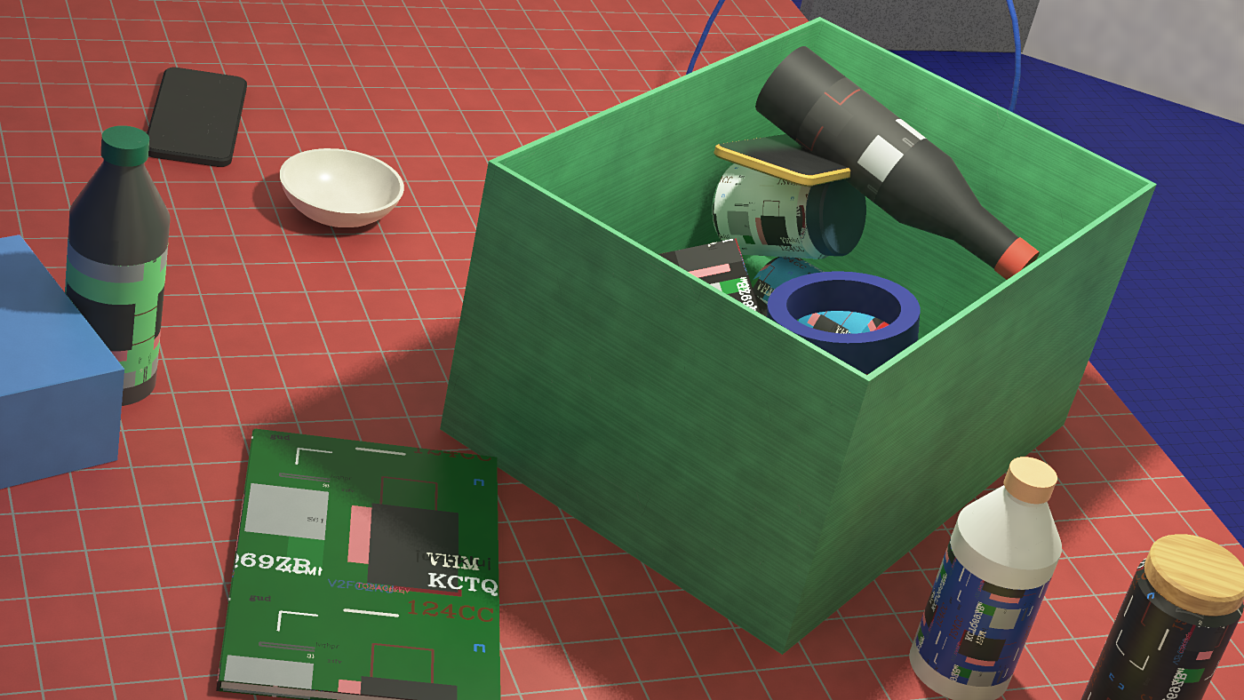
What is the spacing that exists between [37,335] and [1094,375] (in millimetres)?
842

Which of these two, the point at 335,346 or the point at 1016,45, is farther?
the point at 1016,45

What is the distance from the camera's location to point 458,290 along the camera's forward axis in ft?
5.421

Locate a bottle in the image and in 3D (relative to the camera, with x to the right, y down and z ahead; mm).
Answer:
[885, 158], at (189, -138, 1530)

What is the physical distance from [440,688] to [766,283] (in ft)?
1.569

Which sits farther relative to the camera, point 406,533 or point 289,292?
point 289,292

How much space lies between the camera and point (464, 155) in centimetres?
182.8

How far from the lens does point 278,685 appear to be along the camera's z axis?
125.2cm

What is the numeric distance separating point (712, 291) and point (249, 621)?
0.346 m

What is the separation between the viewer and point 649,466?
1389mm

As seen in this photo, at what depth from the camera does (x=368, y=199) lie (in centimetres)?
172.7

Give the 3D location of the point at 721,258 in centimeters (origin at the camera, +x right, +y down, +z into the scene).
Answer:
(6.9, -6.3, 147.9)

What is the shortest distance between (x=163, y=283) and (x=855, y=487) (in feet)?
1.582

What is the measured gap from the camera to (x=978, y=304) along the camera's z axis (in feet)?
4.433

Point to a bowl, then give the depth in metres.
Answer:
(340, 186), 1.734 metres

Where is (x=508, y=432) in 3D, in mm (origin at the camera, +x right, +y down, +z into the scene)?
(-78, 56, 1459)

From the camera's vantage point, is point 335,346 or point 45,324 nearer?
point 45,324

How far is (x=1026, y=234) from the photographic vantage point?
1617 millimetres

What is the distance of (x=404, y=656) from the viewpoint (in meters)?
1.292
